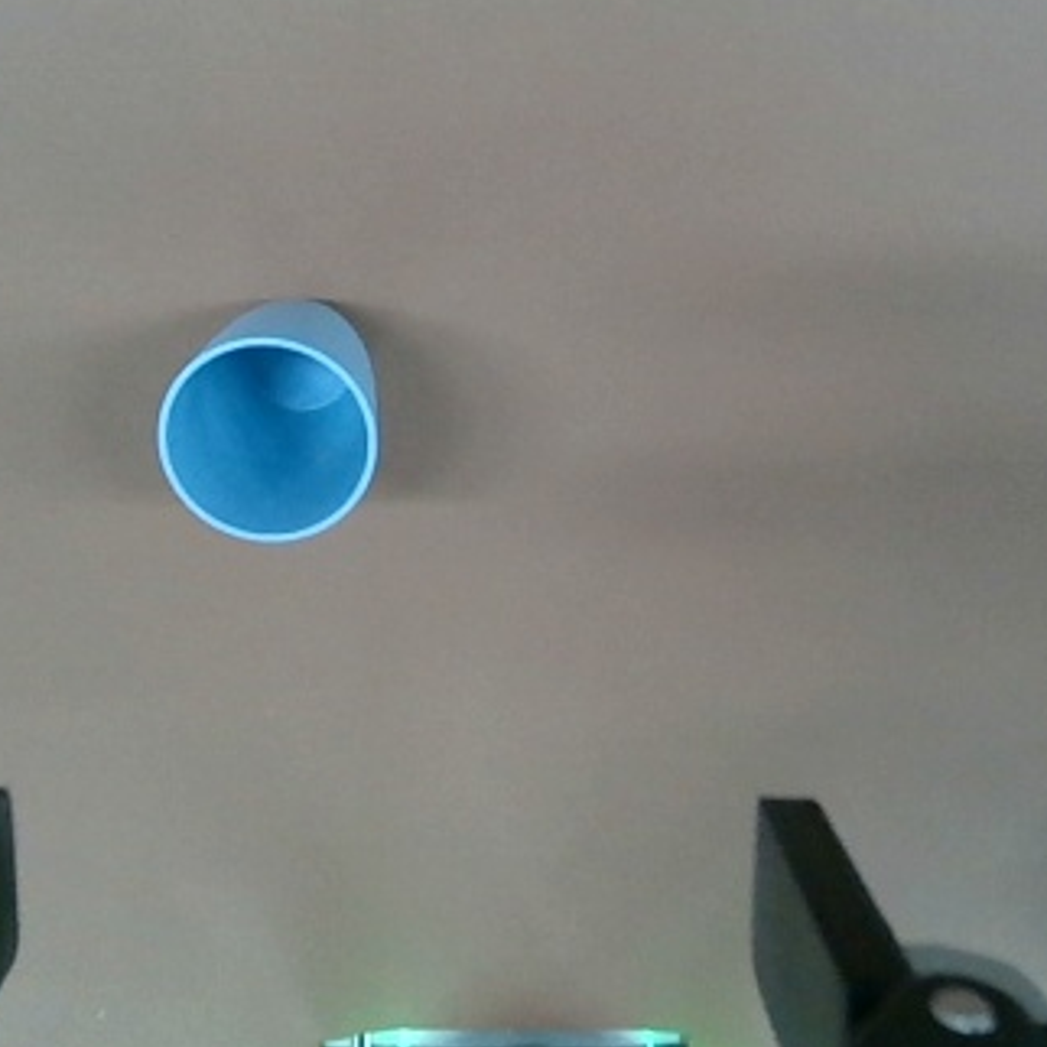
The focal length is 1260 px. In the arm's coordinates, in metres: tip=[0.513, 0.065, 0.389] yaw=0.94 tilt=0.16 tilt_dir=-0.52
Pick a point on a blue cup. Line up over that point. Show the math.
Blue cup: pixel (271, 411)
Spot straight below the gripper: (427, 259)
Gap right in the picture ≈ -0.068 m
Gap up in the picture ≈ -0.062 m
Picture right, in the arm's axes = (cos(yaw), sin(yaw)) = (cos(0.94), sin(0.94)) = (0.590, 0.808)
Picture up, in the arm's axes = (-sin(yaw), cos(yaw)) = (-0.808, 0.590)
Move = gap right · picture right + gap up · picture up = -0.068 · (0.590, 0.808) + (-0.062) · (-0.808, 0.590) = (0.010, -0.092) m
Target = tip + move = (0.513, 0.065) + (0.010, -0.092) = (0.523, -0.027) m
Distance to move = √(0.010² + (-0.092)²) = 0.093 m
Lined up to begin with (within 0.02 m)? 0.093 ≥ 0.02, so no
